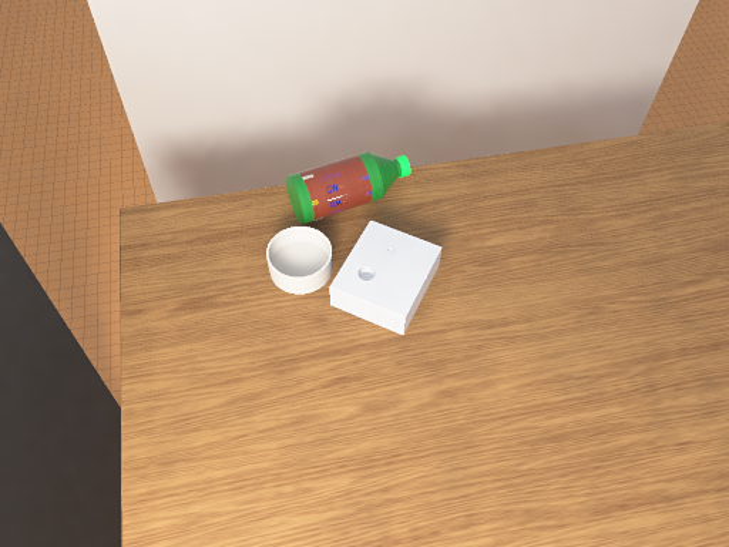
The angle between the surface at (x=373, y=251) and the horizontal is 0°.
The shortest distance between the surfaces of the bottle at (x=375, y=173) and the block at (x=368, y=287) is 0.044 m.
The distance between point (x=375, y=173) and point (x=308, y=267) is 0.160 m.
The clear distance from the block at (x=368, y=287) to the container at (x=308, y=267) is 0.020 m.
